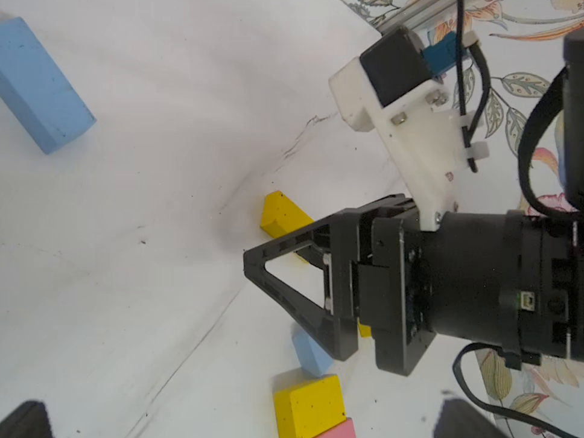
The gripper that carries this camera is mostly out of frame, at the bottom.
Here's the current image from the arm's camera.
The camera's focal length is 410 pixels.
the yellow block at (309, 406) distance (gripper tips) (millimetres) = 199
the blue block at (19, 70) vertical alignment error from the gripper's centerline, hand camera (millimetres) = up: 50
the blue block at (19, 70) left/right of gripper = left
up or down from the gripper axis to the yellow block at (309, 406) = down
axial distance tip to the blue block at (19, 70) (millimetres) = 139
